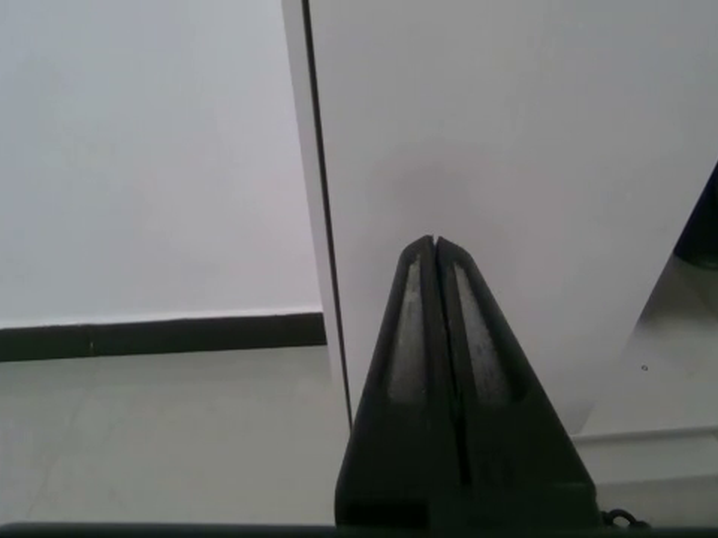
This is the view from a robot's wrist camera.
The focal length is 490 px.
(1) More than 20 centimetres between the camera and the surface at (x=48, y=111)?
[a] No
[b] Yes
Solution: [b] Yes
(2) Could you tell me how far apart the surface at (x=679, y=334) and the surface at (x=682, y=66) really are?
[a] 44.3 centimetres
[b] 71.5 centimetres
[c] 115.6 centimetres
[d] 186.7 centimetres
Solution: [a] 44.3 centimetres
(3) what's the real distance the surface at (x=436, y=35) to the surface at (x=697, y=121)
[a] 67.9 centimetres
[b] 32.4 centimetres
[c] 15.5 centimetres
[d] 7.4 centimetres
Solution: [c] 15.5 centimetres
(4) Which is farther out, the surface at (x=697, y=121) or the surface at (x=679, y=334)?
[a] the surface at (x=679, y=334)
[b] the surface at (x=697, y=121)
Solution: [a] the surface at (x=679, y=334)
(5) Distance from camera: which is greater, the surface at (x=436, y=35) or the surface at (x=86, y=35)?
[a] the surface at (x=436, y=35)
[b] the surface at (x=86, y=35)
Solution: [b] the surface at (x=86, y=35)
(6) What's the range from the camera to the surface at (x=682, y=66)?
[a] 23.2 centimetres
[b] 12.1 centimetres
[c] 44.2 centimetres
[d] 6.4 centimetres
Solution: [a] 23.2 centimetres
(7) camera to the surface at (x=620, y=199) distance pls
[a] 60.2 centimetres
[b] 28.4 centimetres
[c] 127.7 centimetres
Solution: [b] 28.4 centimetres
